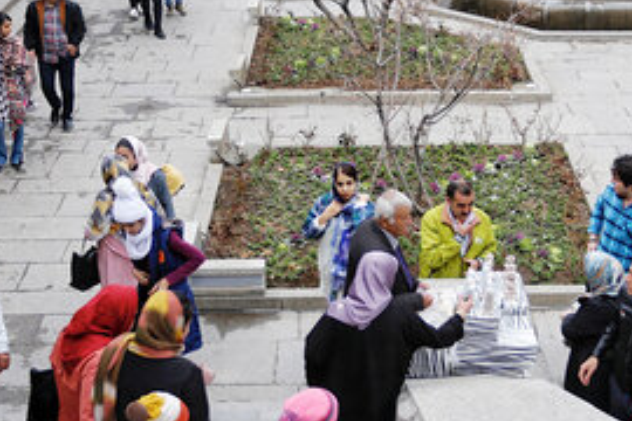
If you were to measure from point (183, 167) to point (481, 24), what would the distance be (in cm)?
637

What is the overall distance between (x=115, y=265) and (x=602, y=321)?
114 inches

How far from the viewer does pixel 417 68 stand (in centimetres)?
1365

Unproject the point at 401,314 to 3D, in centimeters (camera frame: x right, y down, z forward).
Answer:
(41, 50, 554)

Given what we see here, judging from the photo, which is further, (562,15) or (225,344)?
(562,15)

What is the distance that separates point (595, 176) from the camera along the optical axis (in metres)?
11.0

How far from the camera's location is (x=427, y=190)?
9974mm

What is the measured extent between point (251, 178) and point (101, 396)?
21.0 feet

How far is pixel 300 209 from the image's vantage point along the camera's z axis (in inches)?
403

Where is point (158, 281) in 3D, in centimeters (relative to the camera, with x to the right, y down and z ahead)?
(-97, 44, 718)

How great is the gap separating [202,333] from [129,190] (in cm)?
182

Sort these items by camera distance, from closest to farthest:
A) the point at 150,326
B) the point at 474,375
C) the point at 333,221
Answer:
the point at 150,326 → the point at 474,375 → the point at 333,221

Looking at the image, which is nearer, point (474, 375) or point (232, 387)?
point (474, 375)

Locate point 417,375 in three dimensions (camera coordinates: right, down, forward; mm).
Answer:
(533, 862, 6008)

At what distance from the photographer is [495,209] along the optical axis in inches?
396

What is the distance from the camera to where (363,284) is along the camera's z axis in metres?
5.52

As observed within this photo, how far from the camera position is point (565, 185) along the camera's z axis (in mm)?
10586

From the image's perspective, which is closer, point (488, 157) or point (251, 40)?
point (488, 157)

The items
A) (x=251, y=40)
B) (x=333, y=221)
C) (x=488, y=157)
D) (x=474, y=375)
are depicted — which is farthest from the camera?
(x=251, y=40)

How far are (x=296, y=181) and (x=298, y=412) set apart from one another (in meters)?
6.64

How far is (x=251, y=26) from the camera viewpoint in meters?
15.7

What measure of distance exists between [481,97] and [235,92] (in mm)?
2796

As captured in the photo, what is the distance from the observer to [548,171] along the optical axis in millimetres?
10890
